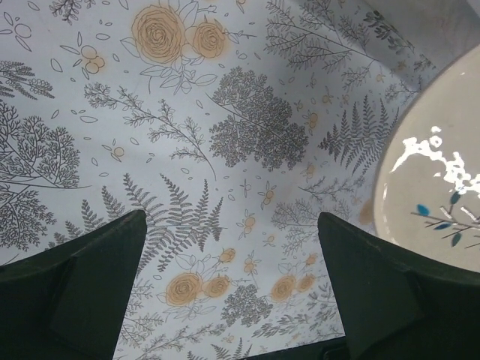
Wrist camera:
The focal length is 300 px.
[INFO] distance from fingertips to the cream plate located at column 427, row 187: 5.6 inches
